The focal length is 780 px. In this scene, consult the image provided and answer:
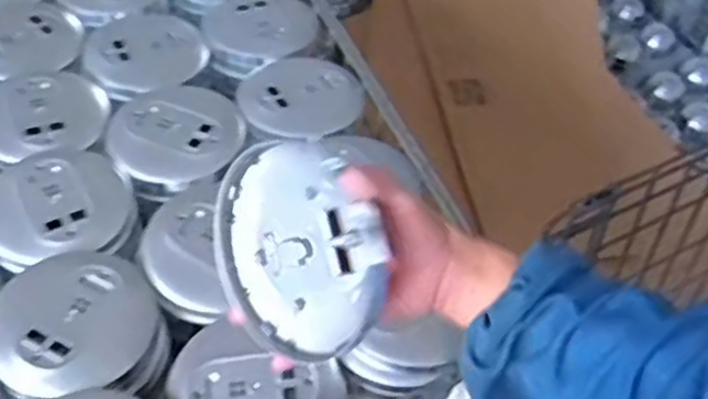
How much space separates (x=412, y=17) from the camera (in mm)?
1496

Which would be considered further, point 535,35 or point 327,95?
point 535,35

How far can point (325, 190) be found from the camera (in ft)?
1.53

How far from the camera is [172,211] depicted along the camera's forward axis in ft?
2.38

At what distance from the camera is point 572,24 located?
5.158 feet

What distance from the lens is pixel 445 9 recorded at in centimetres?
150.3

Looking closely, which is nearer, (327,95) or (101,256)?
(101,256)

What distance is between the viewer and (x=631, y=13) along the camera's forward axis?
5.897ft

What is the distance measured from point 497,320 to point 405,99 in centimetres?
91.7

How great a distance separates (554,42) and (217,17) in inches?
32.30

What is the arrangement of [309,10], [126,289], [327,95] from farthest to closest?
[309,10]
[327,95]
[126,289]

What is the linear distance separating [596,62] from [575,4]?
14.6 cm

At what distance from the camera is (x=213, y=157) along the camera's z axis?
793 millimetres

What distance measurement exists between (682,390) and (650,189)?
1.306 feet

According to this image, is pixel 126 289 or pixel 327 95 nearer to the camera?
pixel 126 289

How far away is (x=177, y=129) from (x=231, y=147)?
5.8 centimetres

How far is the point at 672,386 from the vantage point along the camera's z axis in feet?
1.38

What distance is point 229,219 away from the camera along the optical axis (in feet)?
1.71

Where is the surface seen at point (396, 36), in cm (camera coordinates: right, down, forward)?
(7.8, -29.9, 143.1)

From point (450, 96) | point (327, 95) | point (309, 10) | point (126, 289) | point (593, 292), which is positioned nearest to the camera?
point (593, 292)

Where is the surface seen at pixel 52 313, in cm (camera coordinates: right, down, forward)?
(-25.2, 9.5, 64.9)

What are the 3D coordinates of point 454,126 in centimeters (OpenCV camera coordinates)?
(17.7, -12.8, 137.4)

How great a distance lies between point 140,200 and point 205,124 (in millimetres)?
102
